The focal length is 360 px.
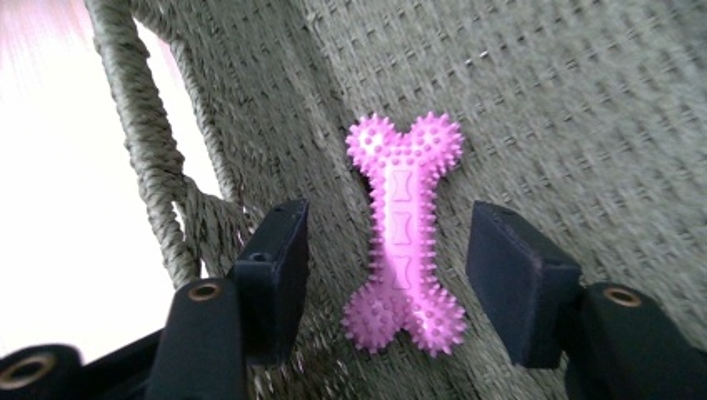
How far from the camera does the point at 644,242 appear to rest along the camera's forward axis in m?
0.176

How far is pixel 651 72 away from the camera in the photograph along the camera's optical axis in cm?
18.3

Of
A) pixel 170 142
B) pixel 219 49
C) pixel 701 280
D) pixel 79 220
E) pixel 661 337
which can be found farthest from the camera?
pixel 79 220

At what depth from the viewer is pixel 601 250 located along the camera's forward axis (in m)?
0.179

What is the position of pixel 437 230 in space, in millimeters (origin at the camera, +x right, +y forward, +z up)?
(46, 197, -17)

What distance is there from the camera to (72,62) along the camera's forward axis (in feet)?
0.887

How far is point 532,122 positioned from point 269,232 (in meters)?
0.165

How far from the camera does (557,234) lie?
184 millimetres

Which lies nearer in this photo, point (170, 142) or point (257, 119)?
point (170, 142)

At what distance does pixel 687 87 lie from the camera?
17.9 cm

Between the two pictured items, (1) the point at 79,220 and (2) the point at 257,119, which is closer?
(2) the point at 257,119

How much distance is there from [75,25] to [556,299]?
0.357 m

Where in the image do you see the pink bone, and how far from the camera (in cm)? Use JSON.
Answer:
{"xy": [404, 232], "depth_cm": 17.1}

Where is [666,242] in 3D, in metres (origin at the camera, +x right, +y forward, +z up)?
(0.151, 0.173, -0.021)

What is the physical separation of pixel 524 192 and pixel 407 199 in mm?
66

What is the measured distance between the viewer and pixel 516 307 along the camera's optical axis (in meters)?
0.078

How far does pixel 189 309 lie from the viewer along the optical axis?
2.46 inches
